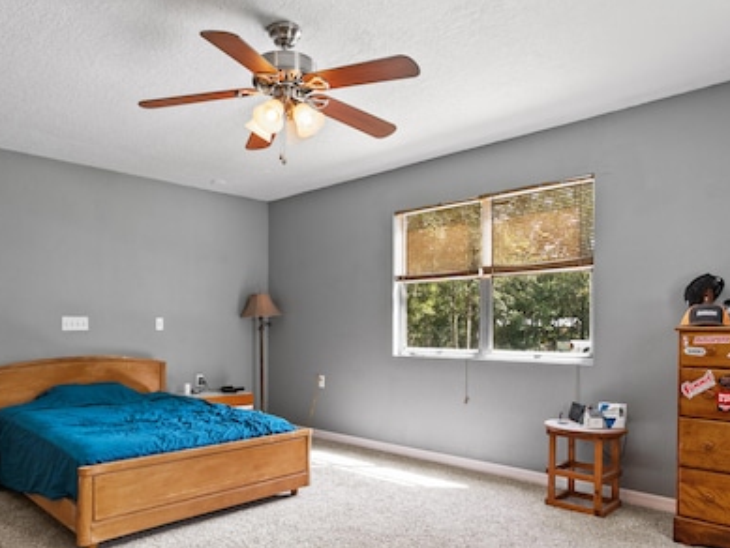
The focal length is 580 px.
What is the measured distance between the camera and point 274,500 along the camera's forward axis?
3.72 meters

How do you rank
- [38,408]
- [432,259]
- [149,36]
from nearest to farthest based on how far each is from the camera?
[149,36], [38,408], [432,259]

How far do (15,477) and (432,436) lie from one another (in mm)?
3068

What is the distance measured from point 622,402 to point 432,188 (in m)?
2.24

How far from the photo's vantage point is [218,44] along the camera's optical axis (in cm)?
219

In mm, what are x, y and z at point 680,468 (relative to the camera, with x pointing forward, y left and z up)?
(3142, -1665, -1036)

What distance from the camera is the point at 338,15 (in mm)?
2701

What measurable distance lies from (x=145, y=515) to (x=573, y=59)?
334 centimetres

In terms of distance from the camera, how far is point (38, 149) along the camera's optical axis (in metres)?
4.57

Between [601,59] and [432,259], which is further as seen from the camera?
[432,259]

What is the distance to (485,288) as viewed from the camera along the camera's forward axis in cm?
470

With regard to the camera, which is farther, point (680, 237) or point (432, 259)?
point (432, 259)

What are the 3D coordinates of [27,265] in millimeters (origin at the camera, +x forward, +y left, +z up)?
(4616, 2762, 67)

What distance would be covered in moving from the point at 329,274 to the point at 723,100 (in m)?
3.42

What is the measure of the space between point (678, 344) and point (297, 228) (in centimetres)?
375

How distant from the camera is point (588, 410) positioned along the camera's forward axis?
3.75 meters

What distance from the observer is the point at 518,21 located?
9.21 ft

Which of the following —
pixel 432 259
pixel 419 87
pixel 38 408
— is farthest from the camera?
pixel 432 259

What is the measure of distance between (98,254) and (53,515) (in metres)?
2.54

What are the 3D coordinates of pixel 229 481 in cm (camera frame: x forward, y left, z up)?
(343, 82, -126)

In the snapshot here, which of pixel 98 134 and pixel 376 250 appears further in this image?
pixel 376 250

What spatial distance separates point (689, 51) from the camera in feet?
10.3

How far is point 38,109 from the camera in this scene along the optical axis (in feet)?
12.2
